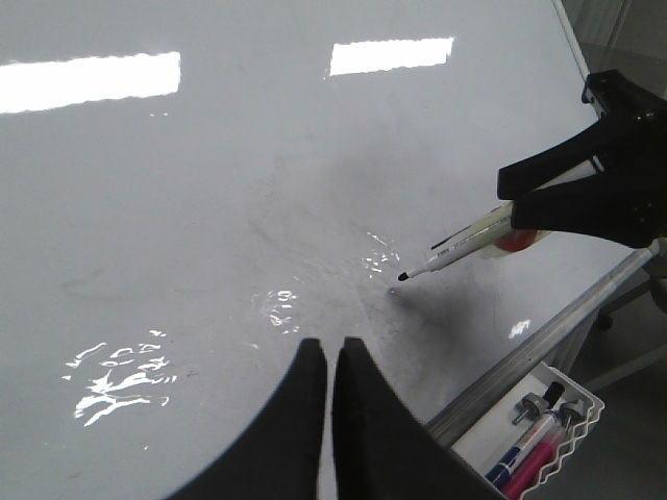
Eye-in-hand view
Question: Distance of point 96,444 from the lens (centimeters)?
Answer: 22.0 centimeters, roughly.

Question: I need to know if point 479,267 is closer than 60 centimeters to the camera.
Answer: yes

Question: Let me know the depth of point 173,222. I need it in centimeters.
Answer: Point 173,222 sits about 26.4 centimeters away.

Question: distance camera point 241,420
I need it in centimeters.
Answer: I'd say 26.0 centimeters.

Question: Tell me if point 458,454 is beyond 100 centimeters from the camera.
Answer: no

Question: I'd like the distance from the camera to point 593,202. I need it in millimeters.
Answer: It's about 264 millimeters away.

